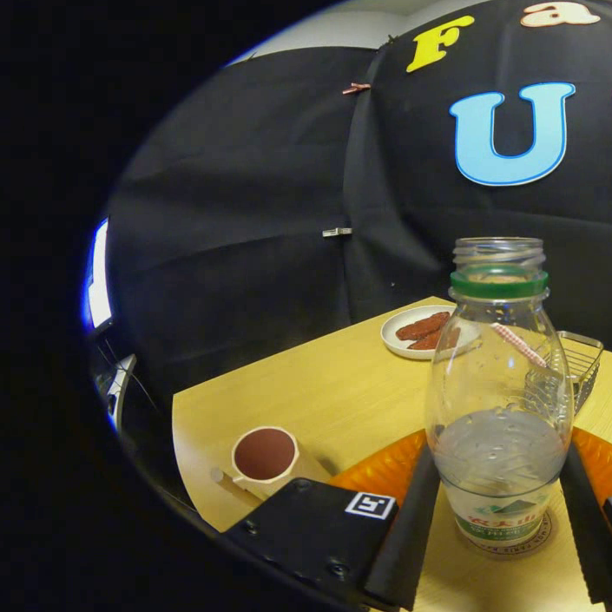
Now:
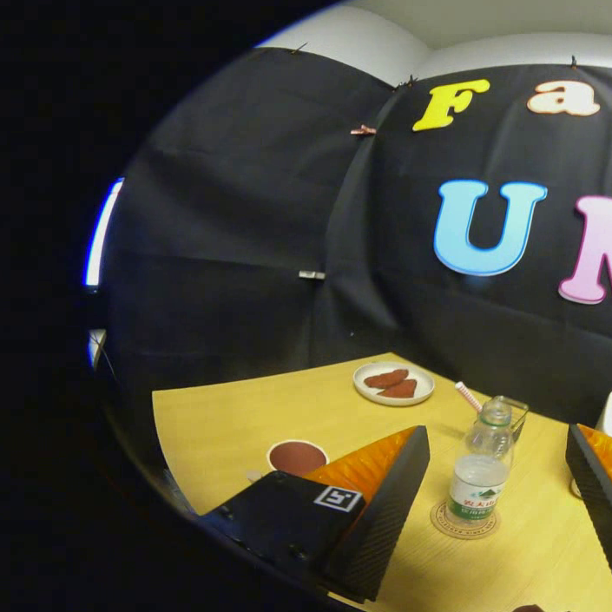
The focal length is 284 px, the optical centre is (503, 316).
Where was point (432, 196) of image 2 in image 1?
[445, 119]
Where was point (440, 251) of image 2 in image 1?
[466, 169]
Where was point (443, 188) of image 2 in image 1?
[454, 108]
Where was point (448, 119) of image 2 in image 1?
[441, 53]
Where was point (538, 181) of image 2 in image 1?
[561, 80]
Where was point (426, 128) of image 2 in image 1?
[421, 66]
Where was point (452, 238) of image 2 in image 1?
[477, 153]
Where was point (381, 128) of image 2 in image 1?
[374, 82]
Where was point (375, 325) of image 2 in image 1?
[414, 270]
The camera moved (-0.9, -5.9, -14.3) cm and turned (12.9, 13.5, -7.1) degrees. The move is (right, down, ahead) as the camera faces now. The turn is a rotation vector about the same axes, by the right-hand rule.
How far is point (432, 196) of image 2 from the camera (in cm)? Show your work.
In image 1: (445, 119)
Lens distortion: too large to triangulate
Depth by eye ≈ 76.0 cm
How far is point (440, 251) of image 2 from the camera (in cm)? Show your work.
In image 1: (466, 169)
Lens distortion: too large to triangulate
Depth by eye ≈ 74.9 cm
